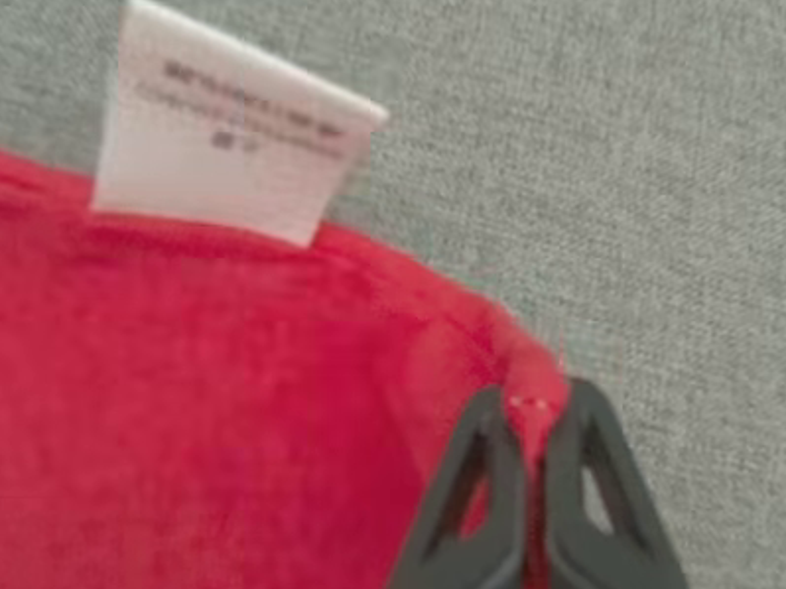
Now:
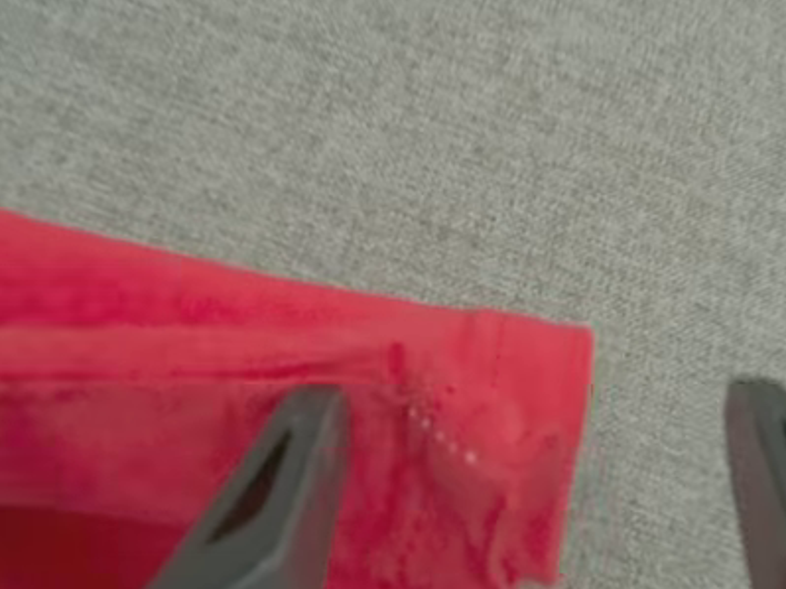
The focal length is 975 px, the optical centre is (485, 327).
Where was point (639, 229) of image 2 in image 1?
out of view
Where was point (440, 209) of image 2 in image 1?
out of view
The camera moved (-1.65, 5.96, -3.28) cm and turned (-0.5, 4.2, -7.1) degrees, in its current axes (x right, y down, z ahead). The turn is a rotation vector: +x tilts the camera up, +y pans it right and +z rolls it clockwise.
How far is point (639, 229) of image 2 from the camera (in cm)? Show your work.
Same point in image 1: out of view, so can't triangulate
Depth by eye ≈ 16.3 cm
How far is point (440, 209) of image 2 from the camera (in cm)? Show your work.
Same point in image 1: out of view, so can't triangulate
Depth by eye ≈ 15.3 cm
